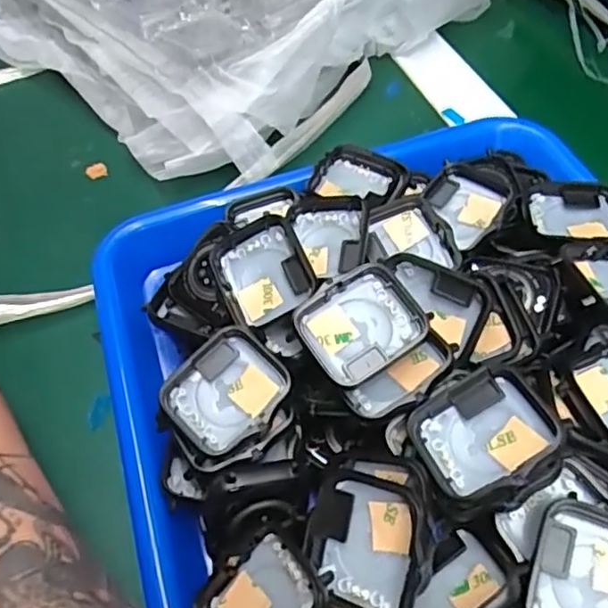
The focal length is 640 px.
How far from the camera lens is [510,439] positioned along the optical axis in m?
0.220

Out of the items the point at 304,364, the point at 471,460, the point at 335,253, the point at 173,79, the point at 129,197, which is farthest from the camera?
the point at 129,197

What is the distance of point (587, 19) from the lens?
1.386 ft

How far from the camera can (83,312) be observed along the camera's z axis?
324mm

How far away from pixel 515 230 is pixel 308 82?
5.61 inches

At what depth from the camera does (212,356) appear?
249 millimetres

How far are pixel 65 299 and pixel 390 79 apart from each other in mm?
247

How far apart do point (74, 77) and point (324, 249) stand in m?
0.239

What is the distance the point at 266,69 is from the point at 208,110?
39 millimetres

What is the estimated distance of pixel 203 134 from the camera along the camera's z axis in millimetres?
338

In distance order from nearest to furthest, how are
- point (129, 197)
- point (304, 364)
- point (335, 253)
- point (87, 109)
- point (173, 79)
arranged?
point (304, 364) → point (335, 253) → point (173, 79) → point (129, 197) → point (87, 109)

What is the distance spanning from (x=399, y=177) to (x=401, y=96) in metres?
0.126

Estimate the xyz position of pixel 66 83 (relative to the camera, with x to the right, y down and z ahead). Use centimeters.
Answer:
(-16.3, -15.2, 42.1)

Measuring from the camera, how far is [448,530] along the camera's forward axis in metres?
0.228

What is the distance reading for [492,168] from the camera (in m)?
0.317

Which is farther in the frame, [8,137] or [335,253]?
[8,137]

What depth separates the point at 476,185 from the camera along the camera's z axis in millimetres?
302

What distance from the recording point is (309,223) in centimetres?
28.4

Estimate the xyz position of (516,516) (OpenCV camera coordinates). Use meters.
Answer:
(0.071, 0.071, 0.224)

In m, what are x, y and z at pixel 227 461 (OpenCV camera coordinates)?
(-0.027, 0.055, 0.228)

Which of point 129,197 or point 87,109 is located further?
point 87,109

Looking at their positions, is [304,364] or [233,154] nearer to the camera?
[304,364]

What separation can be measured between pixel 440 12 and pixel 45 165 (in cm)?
28.0
